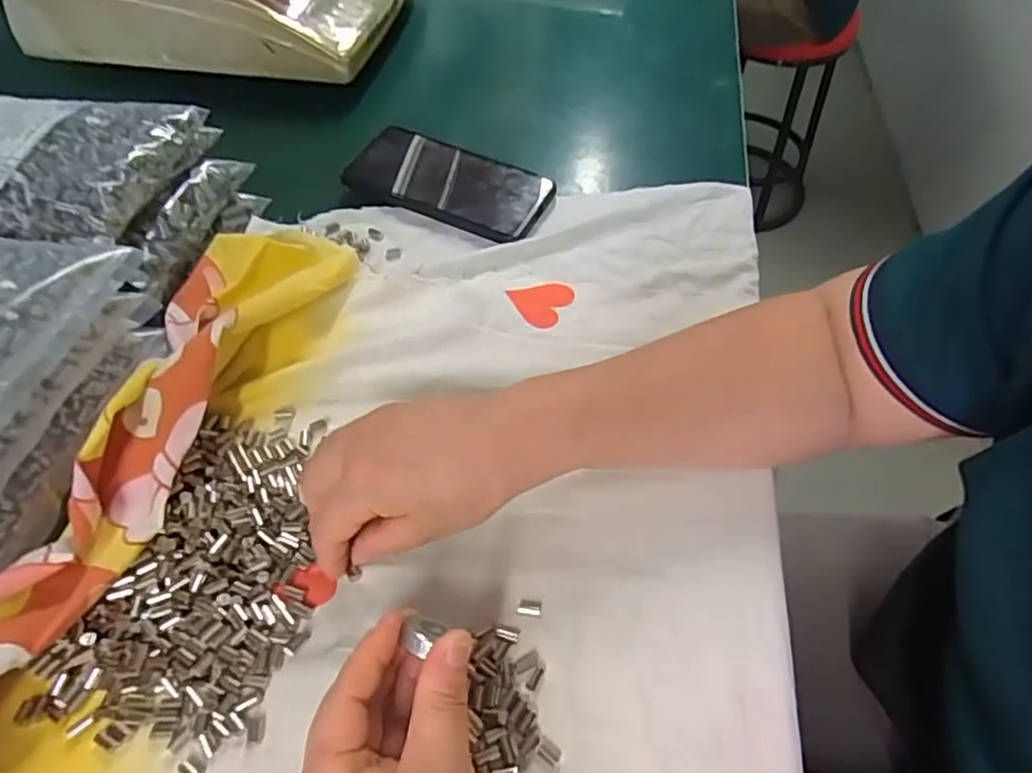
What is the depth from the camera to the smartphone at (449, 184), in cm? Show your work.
Edge pixels: (355, 156), (539, 218)
Actual size across the line of sight ≈ 15.6 cm
Size in the image = sqrt((539 - 355)^2 + (218 - 156)^2) = 194 px
Focal length ≈ 640 px
Distance = focal length * actual size / size in the image = 640 * 15.6 / 194 = 51.5 cm
